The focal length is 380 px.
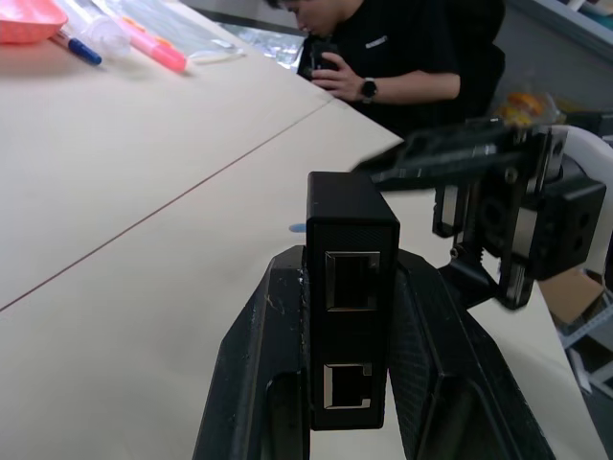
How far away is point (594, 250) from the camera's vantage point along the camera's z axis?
14.4cm

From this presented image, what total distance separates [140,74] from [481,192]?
0.398 meters

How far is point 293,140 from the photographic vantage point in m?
0.431

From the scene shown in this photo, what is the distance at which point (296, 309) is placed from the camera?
6.6 cm

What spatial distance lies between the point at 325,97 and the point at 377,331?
0.617 m

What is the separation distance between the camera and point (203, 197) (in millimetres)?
284

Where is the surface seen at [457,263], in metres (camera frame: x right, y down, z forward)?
(0.067, 0.014, 0.168)

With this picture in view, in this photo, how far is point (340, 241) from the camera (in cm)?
8.0

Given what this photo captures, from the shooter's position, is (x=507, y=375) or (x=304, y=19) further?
(x=304, y=19)

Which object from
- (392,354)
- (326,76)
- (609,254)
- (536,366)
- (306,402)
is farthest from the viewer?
(326,76)

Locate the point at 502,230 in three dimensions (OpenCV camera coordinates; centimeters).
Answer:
(7.9, -0.1, 15.0)

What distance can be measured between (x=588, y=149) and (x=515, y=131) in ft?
0.110

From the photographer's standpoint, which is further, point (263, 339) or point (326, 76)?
point (326, 76)

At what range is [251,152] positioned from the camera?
0.368m

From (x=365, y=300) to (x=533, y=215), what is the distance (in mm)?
93

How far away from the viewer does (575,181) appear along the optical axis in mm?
138

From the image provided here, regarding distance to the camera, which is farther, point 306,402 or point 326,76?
point 326,76

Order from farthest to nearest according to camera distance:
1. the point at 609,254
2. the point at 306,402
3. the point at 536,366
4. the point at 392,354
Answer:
the point at 536,366 > the point at 609,254 > the point at 392,354 > the point at 306,402

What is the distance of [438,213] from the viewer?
0.167m

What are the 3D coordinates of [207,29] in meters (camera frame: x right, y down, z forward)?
(-0.172, -0.354, 0.649)

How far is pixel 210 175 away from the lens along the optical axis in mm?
310

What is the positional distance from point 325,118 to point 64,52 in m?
0.320

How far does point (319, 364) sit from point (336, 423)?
0.056 ft
